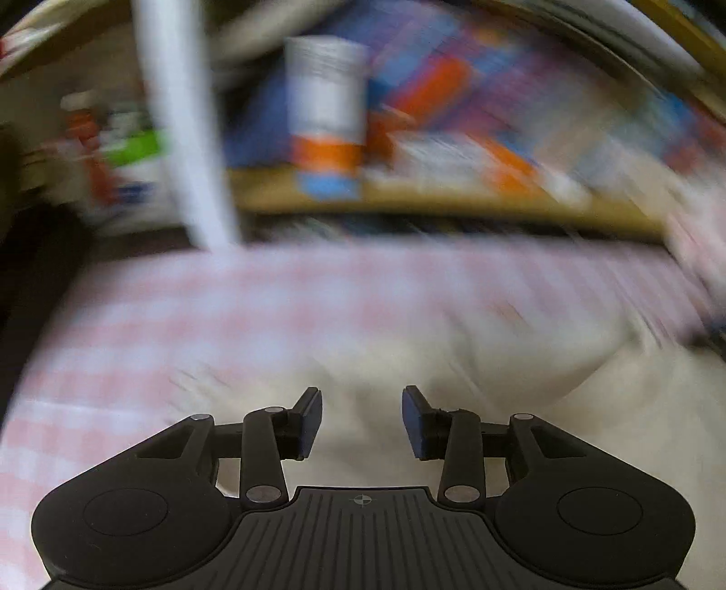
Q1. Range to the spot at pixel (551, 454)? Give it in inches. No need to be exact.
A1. 3 inches

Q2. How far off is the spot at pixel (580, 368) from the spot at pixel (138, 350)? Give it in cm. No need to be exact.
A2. 35 centimetres

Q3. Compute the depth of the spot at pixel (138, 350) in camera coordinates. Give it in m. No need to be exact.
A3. 0.23 metres

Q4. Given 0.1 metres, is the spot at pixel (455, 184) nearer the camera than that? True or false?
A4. False

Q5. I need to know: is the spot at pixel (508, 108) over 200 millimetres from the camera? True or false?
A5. True

